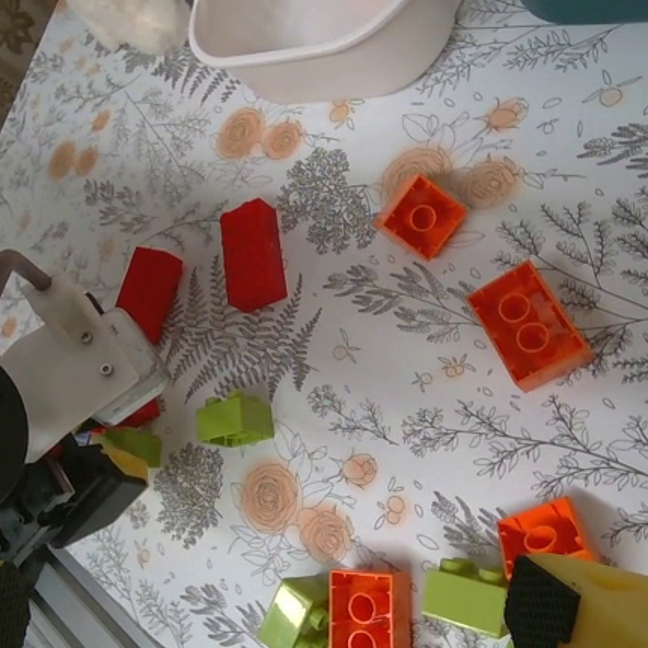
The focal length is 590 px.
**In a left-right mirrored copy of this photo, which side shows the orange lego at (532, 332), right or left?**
left

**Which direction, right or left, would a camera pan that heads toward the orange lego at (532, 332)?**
right

